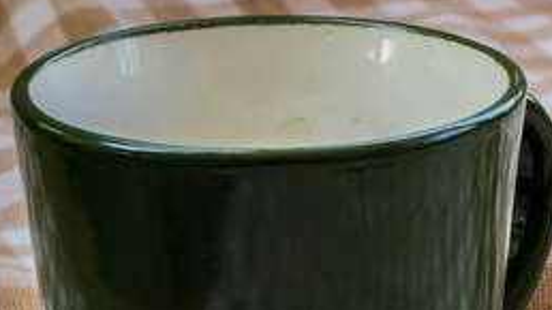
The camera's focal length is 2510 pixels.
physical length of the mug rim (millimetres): 78
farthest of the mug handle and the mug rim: mug handle
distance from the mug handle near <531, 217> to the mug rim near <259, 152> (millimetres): 85
